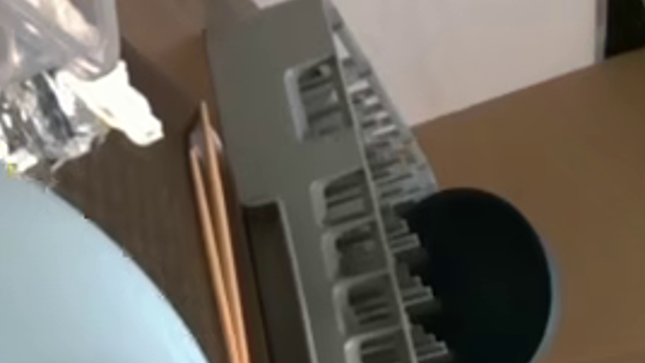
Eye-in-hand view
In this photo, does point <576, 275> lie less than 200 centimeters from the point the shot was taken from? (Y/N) Y
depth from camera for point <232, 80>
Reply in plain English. Maybe 61.8 centimeters.
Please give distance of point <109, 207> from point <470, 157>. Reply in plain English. roughly 90.4 centimeters
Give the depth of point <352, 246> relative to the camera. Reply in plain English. That's 55.4 centimeters.
